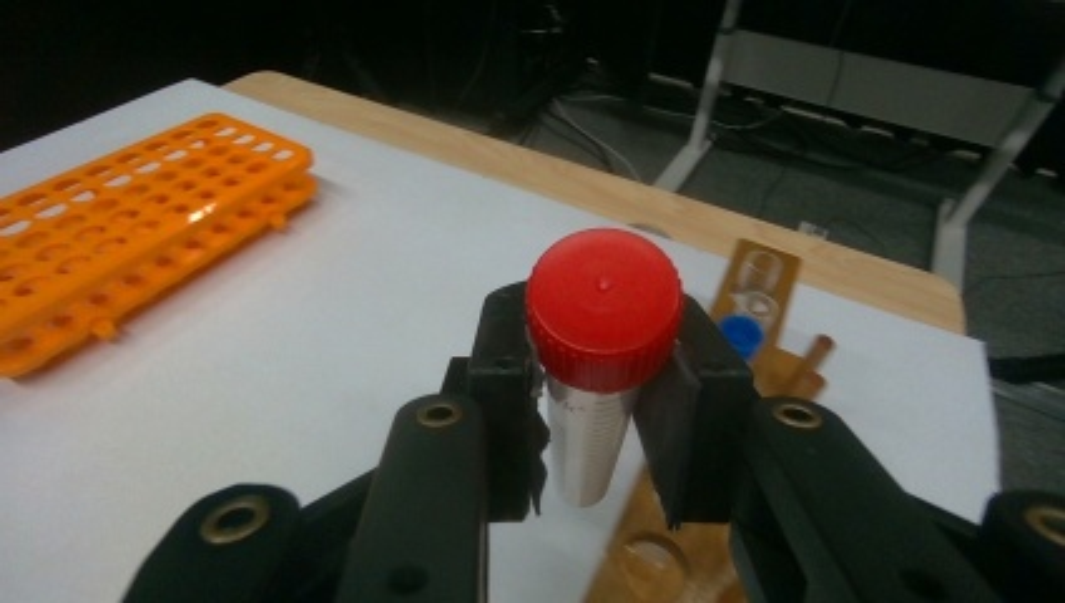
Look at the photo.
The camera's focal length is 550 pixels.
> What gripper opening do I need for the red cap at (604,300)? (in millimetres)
roughly 22 millimetres
